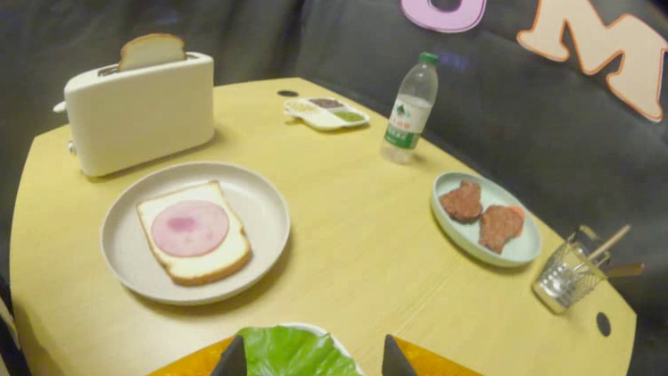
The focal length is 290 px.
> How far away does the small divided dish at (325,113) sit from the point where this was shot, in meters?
0.620 meters
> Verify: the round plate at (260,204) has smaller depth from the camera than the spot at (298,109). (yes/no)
Yes
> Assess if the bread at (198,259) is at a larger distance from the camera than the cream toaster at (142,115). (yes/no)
No
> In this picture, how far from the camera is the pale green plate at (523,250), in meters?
0.365 meters
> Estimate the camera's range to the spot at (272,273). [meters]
0.286 meters
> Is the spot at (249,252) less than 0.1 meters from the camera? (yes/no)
No
